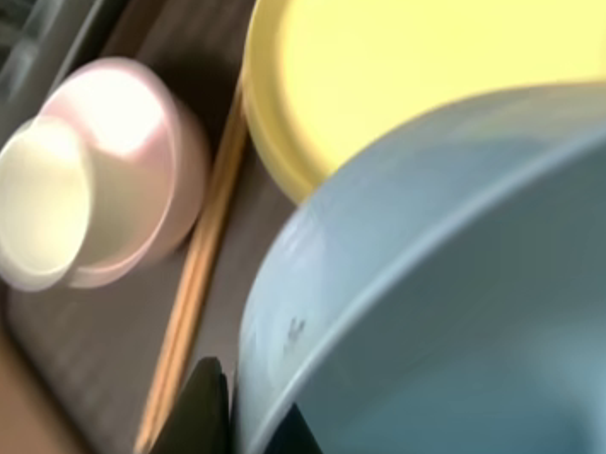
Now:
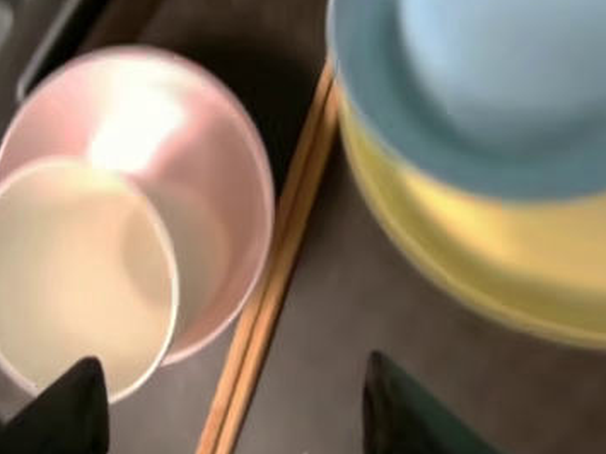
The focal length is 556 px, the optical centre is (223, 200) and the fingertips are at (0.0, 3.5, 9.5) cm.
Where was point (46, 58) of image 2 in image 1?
[62, 78]
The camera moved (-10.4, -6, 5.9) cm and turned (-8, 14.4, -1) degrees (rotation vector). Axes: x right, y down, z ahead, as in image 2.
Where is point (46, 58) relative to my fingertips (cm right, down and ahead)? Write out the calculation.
Match in image 1: (62, 78)
Lens distortion: small
Corrected for the turn = (62, 78) rotated by (8, -14.4, 1) degrees = (-114, -32)
Shift in x = -114 − 46 = -160 px
Pixels from centre = -114 − 223 = -337 px
Depth = (focal length × move right − pixels from centre × move ahead) / shift = (556 × (-10.4) − (-337) × 5.9) / (-160) = (-5782.4 − (-1988.3)) / (-160) = -3794.1 / (-160) = 23.7 cm
Right of the camera = (x − centre x) × depth / focal length = (46 − 223) × 23.7 / 556 = -7.5 cm
Down from the camera = (y − centre y) × depth / focal length = (58 − 200) × 23.7 / 556 = -6.1 cm
From the fingertips = (right, down, depth) − fingertips = (-7.5, -6.1, 23.7) − (0.0, 3.5, 9.5) = (-7.5, -9.6, 14.2) cm
Between the fingers? no
